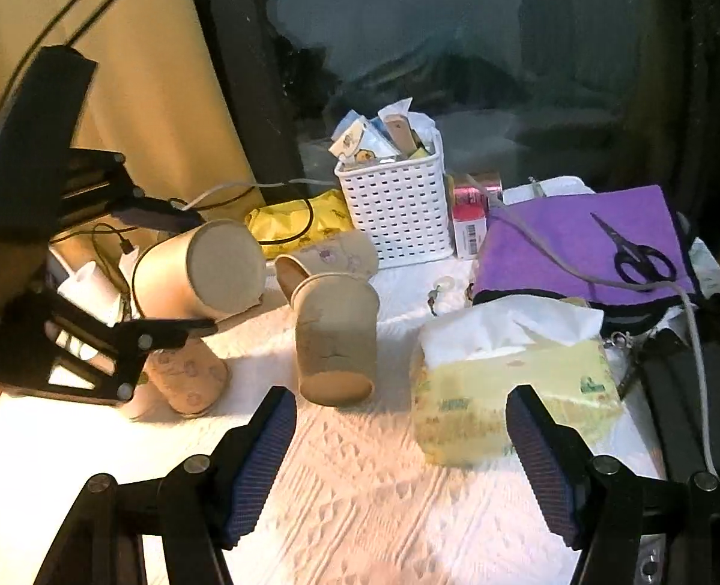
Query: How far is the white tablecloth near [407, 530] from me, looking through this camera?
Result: ~0.186 metres
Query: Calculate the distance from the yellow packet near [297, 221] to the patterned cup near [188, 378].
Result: ~0.201 metres
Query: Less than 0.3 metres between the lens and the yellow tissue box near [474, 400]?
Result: yes
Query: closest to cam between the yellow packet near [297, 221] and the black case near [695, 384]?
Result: the black case
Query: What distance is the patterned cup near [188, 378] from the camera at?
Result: ~0.278 metres
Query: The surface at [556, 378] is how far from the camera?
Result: ~0.179 metres
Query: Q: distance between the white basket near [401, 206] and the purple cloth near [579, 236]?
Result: ~0.173 metres
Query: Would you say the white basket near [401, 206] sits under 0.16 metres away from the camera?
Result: no
